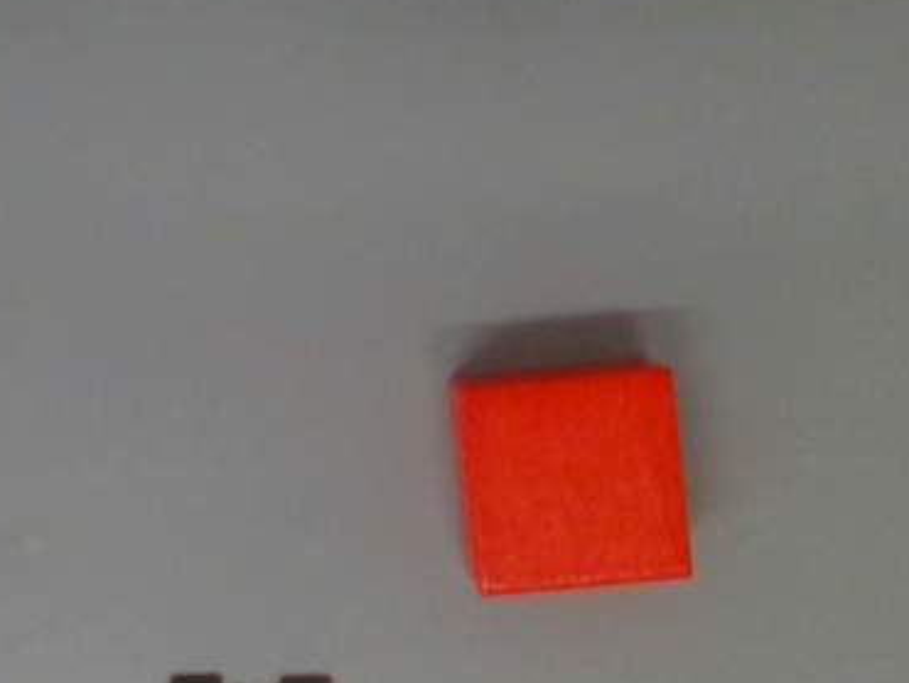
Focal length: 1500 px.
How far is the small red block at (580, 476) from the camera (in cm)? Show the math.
Real size ≈ 4.6 cm
Endpoints: (464, 487), (682, 468)
Apparent size = √((682 - 464)² + (487 - 468)²) = 219 px
Depth = focal length · real size / apparent size = 1500 · 4.6 / 219 = 31.5 cm
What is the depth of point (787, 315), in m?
0.334
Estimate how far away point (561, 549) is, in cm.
31.4
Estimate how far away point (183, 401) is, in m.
0.335
